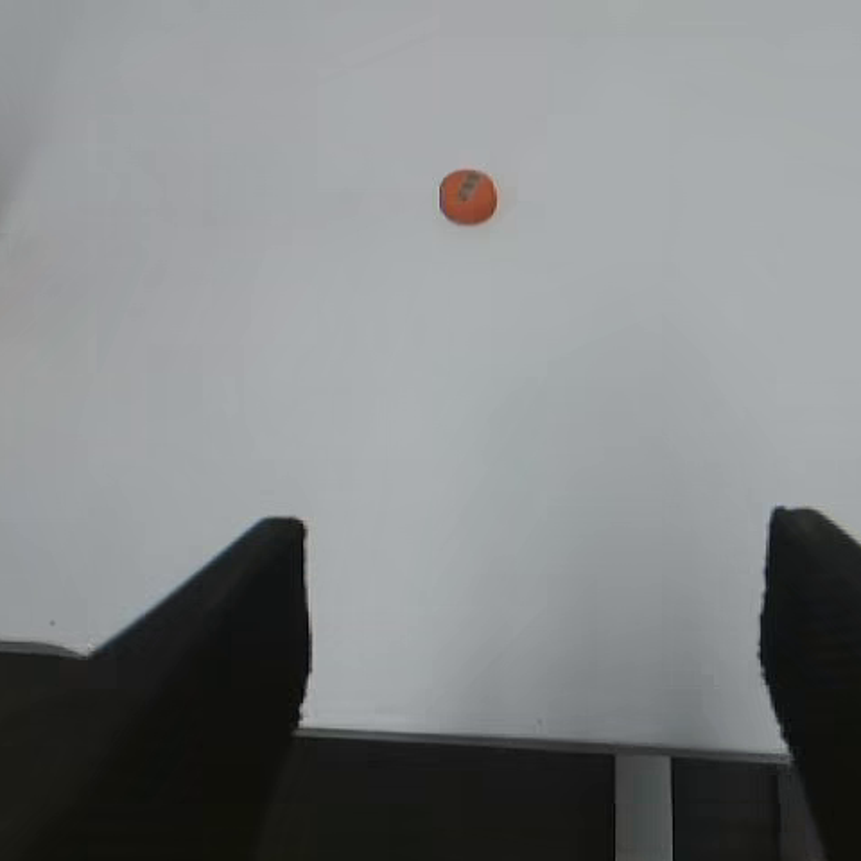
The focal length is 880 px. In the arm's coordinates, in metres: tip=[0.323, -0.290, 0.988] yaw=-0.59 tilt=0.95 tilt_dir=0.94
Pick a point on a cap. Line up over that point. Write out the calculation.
Cap: pixel (467, 194)
Going straight down, the gripper lands at: (502, 788)
Offset right in the image ≈ -0.020 m
Offset up in the image ≈ 0.276 m
Image right, in the arm's axes = (cos(yaw), sin(yaw)) = (cos(-0.59), sin(-0.59)) = (0.831, -0.556)
Image up, in the arm's axes = (-sin(yaw), cos(yaw)) = (0.556, 0.831)
Move = offset right * image right + offset up * image up = -0.020 * (0.831, -0.556) + 0.276 * (0.556, 0.831) = (0.137, 0.240) m
Goal = tip + move = (0.323, -0.290) + (0.137, 0.240) = (0.460, -0.050) m
Length of the move = sqrt(0.137^2 + 0.240^2) = 0.276 m
Lined up to begin with (within 0.02 m)? 0.276 >= 0.02, so no
